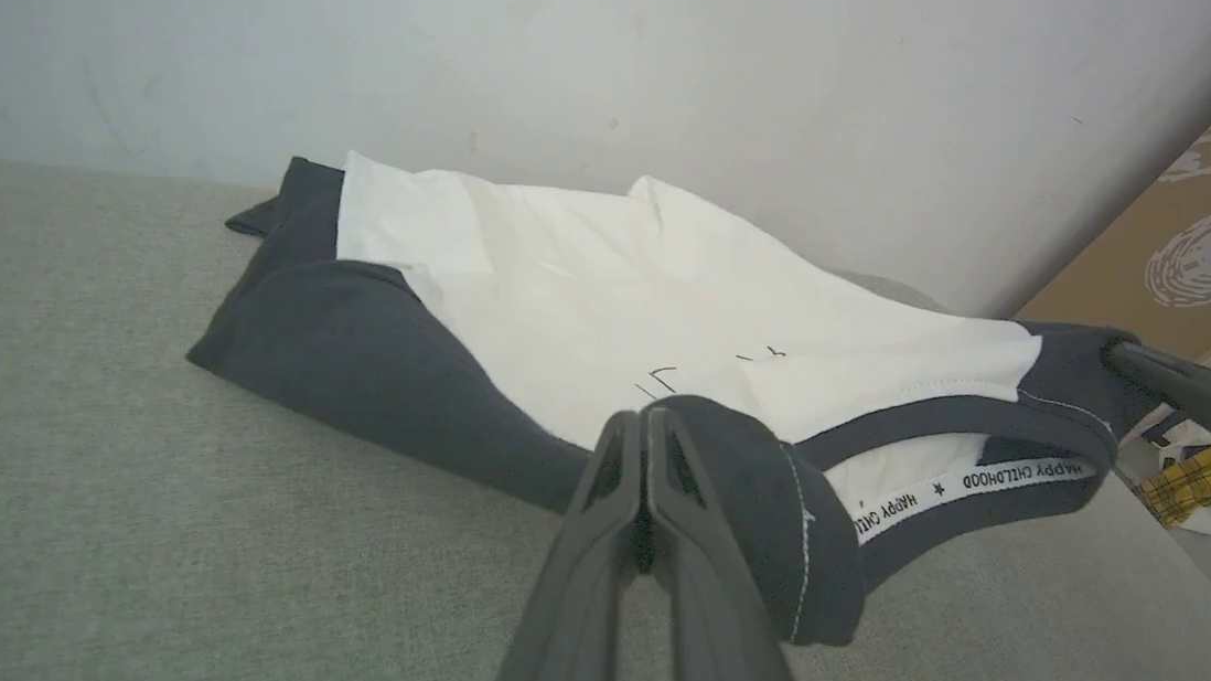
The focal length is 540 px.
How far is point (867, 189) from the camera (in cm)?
70.2
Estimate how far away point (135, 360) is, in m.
0.209
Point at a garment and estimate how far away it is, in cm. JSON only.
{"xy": [461, 310], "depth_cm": 28.8}
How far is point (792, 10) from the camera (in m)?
0.499
